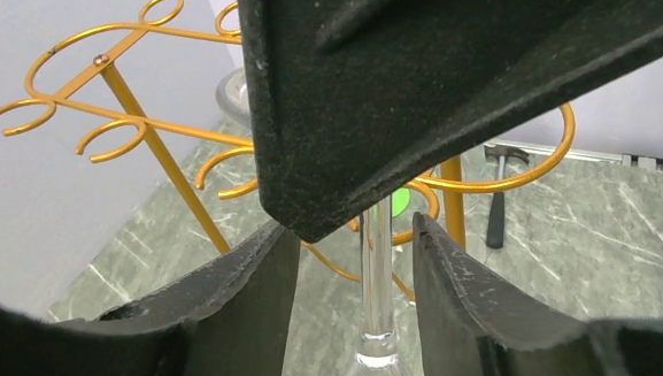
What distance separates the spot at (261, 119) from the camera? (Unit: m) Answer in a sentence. From where the picture was taken, the spot at (261, 119) is about 0.076m away.
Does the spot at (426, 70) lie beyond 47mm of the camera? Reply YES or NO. YES
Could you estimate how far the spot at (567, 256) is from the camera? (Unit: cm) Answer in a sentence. Along the camera's viewing axis, the spot at (567, 256) is 52.4cm out.
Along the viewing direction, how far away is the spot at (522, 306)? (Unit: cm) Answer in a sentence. Relative to the camera, the spot at (522, 306) sits at a depth of 7.8cm.
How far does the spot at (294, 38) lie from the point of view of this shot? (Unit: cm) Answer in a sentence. Measured from the camera, the spot at (294, 38) is 6.8cm away.
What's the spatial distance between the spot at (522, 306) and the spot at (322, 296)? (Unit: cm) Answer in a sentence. The 3D distance between the spot at (522, 306) and the spot at (322, 296) comes to 49.7cm.
